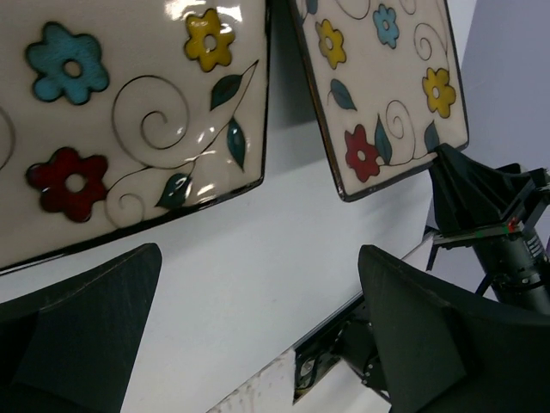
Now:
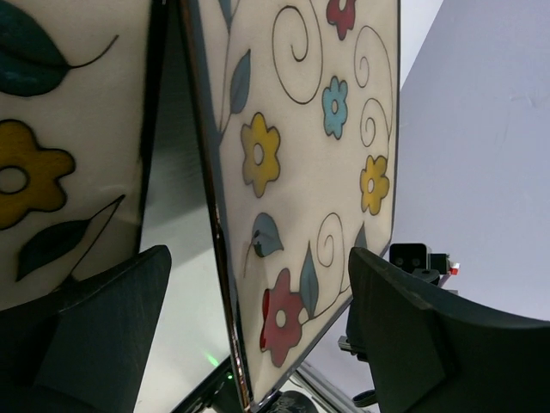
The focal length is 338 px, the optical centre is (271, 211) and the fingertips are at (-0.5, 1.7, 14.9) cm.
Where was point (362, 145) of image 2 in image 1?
[419, 58]
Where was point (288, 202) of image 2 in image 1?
[356, 80]
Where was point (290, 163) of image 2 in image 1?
[354, 55]
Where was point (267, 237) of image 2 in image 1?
[342, 96]
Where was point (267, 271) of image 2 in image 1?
[346, 119]
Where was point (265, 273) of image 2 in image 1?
[344, 119]
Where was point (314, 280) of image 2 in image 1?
[387, 142]
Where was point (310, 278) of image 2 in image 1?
[383, 140]
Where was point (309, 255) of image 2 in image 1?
[380, 124]
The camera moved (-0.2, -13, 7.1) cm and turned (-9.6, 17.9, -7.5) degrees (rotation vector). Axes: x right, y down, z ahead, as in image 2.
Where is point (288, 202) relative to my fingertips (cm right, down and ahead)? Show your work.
Same point in image 1: (356, 80)
Lens distortion: small
With the camera's turn undone = (356, 80) rotated by (9.6, -17.9, 7.5) degrees = (272, 22)
Parallax in y = 22 − 202 = -180 px
Pixels from centre = 22 − 211 = -189 px
Depth = (focal length × move down − pixels from centre × move ahead) ÷ parallax = (338 × (-13) − (-189) × 7.1) ÷ (-180) = (-4394 − (-1341.9)) ÷ (-180) = -3052.1 ÷ (-180) = 17.0 cm
Right of the camera = (x − centre x) × depth ÷ focal length = (288 − 271) × 17.0 ÷ 338 = 0.9 cm
Down from the camera = (y − centre y) × depth ÷ focal length = (202 − 211) × 17.0 ÷ 338 = -0.5 cm
From the fingertips = (right, down, depth) − fingertips = (0.9, -0.5, 17.0) − (-0.5, 1.7, 14.9) = (1.4, -2.2, 2.1) cm
Is that point where the fingertips would close? no
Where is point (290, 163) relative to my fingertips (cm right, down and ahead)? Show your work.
Same point in image 1: (354, 55)
Lens distortion: small
With the camera's turn undone = (354, 55) rotated by (9.6, -17.9, 7.5) degrees = (274, -6)
Parallax in y = -6 − 163 = -169 px
Pixels from centre = -6 − 211 = -217 px
Depth = (focal length × move down − pixels from centre × move ahead) ÷ parallax = (338 × (-13) − (-217) × 7.1) ÷ (-169) = (-4394 − (-1540.7)) ÷ (-169) = -2853.3 ÷ (-169) = 16.9 cm
Right of the camera = (x − centre x) × depth ÷ focal length = (290 − 271) × 16.9 ÷ 338 = 0.9 cm
Down from the camera = (y − centre y) × depth ÷ focal length = (163 − 211) × 16.9 ÷ 338 = -2.4 cm
From the fingertips = (right, down, depth) − fingertips = (0.9, -2.4, 16.9) − (-0.5, 1.7, 14.9) = (1.4, -4.1, 2.0) cm
Is that point where the fingertips would close? no
